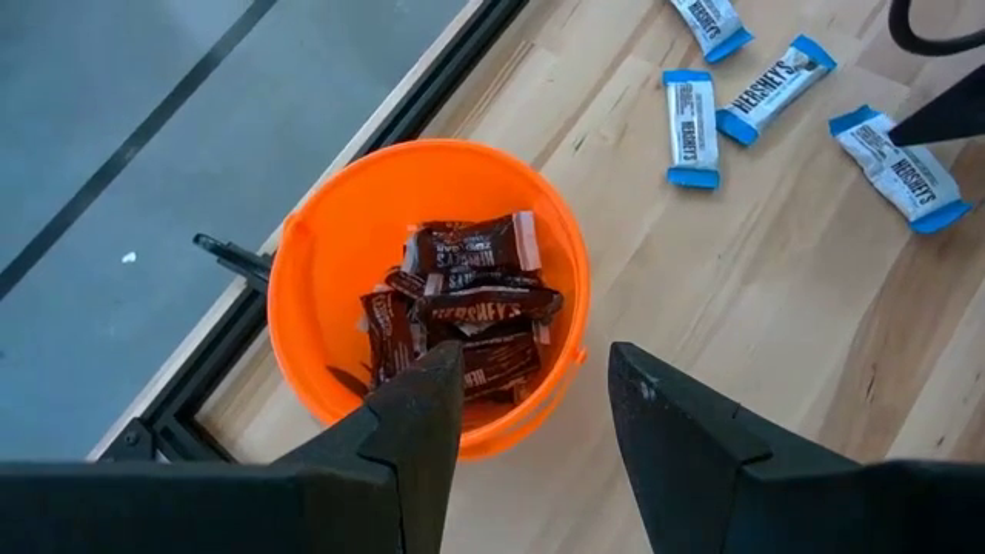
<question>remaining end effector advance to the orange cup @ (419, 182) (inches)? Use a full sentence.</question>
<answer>Moving straight along its axis, the tool tip reaches the level of the orange cup @ (419, 182) after 6.7in.</answer>
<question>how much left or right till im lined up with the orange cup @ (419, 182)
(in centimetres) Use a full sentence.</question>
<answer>Laterally, the orange cup @ (419, 182) lies away from the gripper tips by 5.1cm left.</answer>
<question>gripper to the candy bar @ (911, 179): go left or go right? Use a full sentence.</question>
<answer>Aligning the TCP with the candy bar @ (911, 179) requires a shift to the right.</answer>
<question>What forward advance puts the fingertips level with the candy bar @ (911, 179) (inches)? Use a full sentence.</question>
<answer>In the gripper's forward direction, the gap from the tips to the candy bar @ (911, 179) measures 8.4in.</answer>
